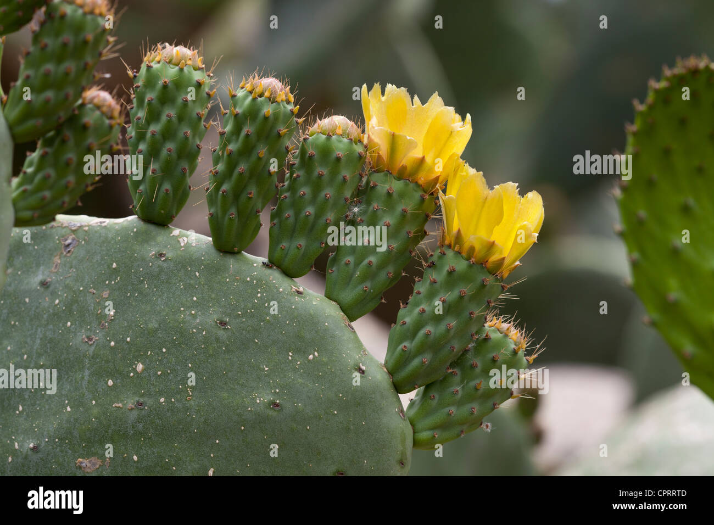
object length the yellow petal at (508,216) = 3 centimeters
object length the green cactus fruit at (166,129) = 7 centimeters
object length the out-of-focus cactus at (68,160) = 6 centimeters
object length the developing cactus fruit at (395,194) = 10 centimeters
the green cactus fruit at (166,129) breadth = 3 centimeters
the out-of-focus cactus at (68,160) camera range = 41 centimeters
